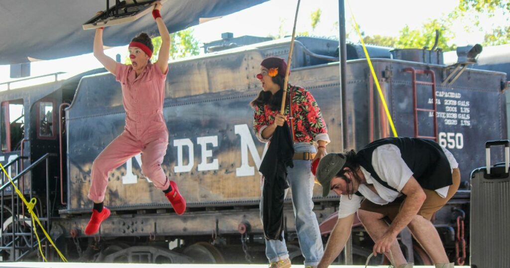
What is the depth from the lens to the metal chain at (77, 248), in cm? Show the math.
Opposite edges: (74, 236), (81, 256)
Actual span across the view ≈ 30.0 cm
Apparent span = sqrt((81 - 74)^2 + (256 - 236)^2) = 21 px
Focal length ≈ 750 px
Depth = focal length * actual span / apparent span = 750 * 30.0 / 21 = 1071.4 cm
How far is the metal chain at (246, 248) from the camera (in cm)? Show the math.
Opposite edges: (243, 233), (249, 263)
Actual span across the view ≈ 37.2 cm
Apparent span = sqrt((249 - 243)^2 + (263 - 233)^2) = 31 px
Depth = focal length * actual span / apparent span = 750 * 37.2 / 31 = 900.0 cm
